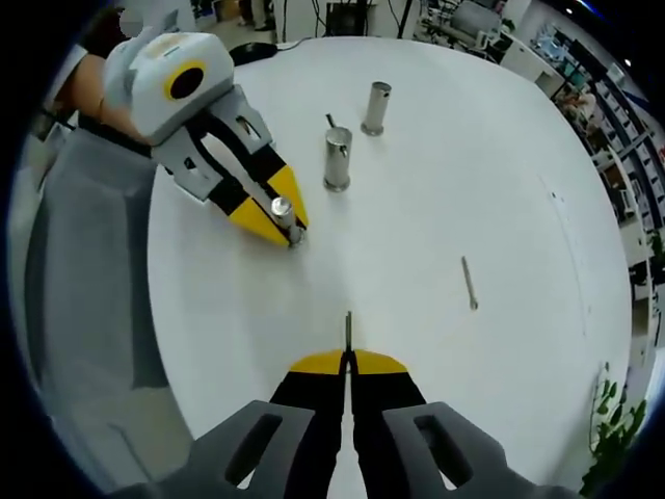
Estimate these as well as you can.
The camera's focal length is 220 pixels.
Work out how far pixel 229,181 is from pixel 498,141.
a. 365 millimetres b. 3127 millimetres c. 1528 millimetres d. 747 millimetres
a
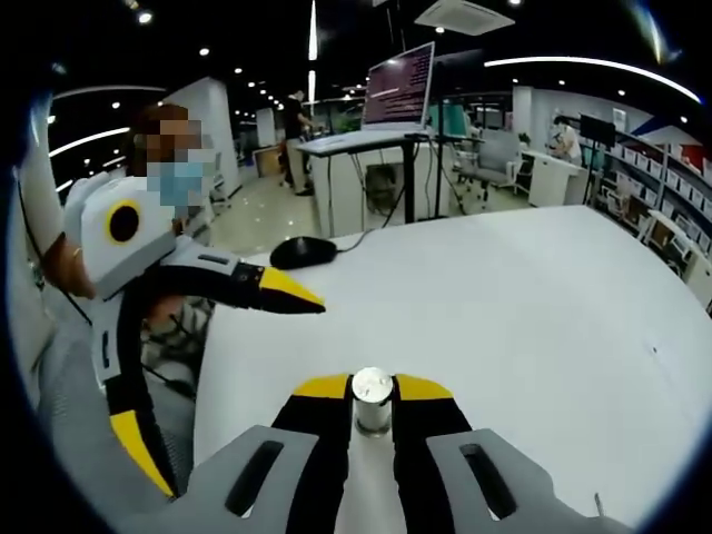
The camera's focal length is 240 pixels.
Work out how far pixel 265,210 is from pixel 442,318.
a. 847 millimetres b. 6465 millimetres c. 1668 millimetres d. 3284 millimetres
d
